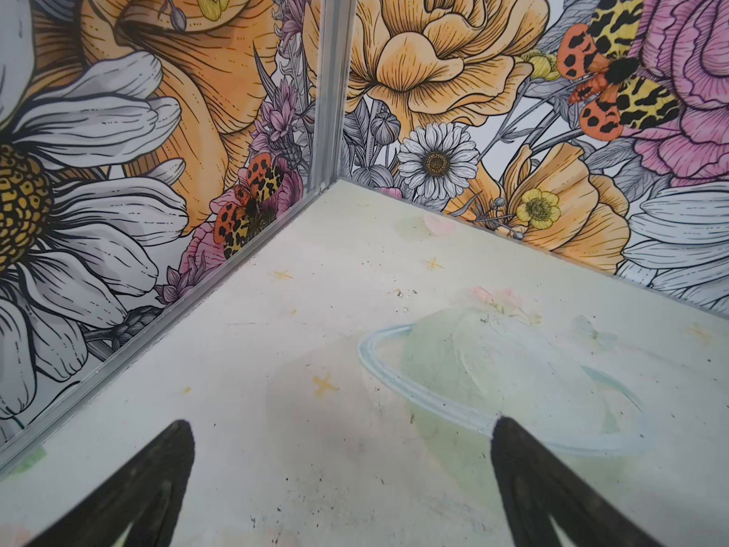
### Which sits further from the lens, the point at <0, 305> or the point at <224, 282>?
The point at <224, 282>

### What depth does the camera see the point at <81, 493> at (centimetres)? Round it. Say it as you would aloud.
Nineteen centimetres

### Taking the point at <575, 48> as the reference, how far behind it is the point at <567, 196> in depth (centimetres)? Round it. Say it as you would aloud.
Nine centimetres

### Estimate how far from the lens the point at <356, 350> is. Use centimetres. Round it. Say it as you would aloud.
Thirty centimetres

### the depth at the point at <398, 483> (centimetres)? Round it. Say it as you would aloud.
Twenty-three centimetres

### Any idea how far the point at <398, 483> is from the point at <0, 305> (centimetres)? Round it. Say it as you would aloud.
Thirty-one centimetres

